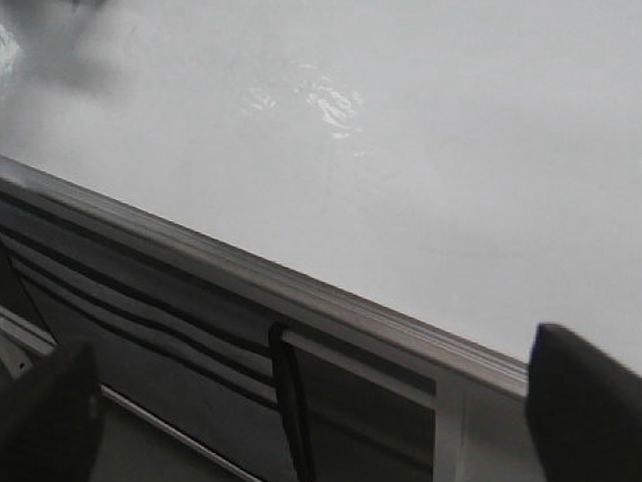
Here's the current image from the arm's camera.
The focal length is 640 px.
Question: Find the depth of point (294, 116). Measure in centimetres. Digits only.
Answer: 40.1

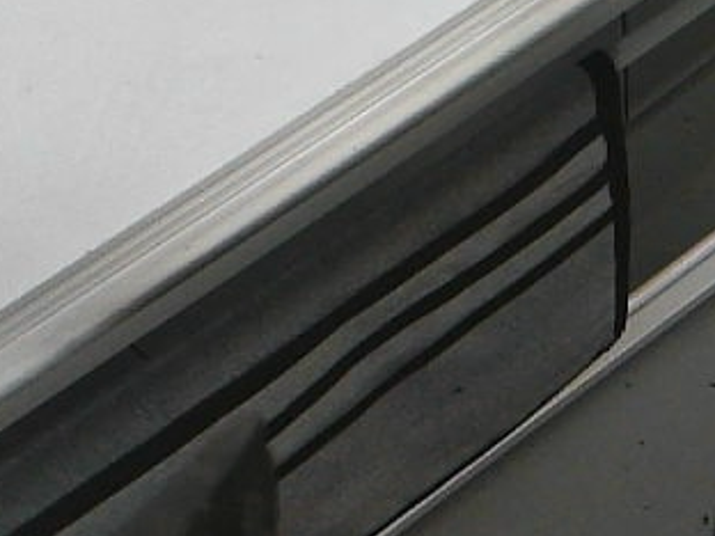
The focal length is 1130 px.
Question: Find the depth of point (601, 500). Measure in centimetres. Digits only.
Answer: 107.8

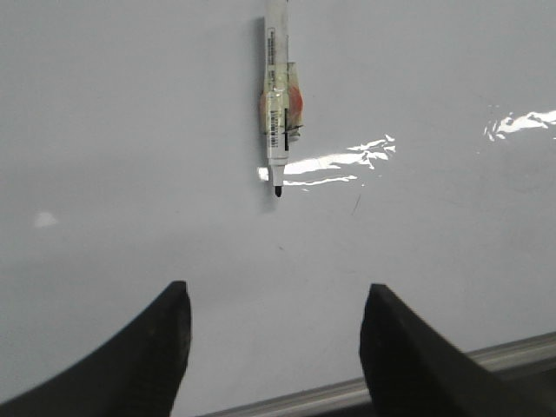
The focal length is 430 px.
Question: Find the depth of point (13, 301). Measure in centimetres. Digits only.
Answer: 28.8

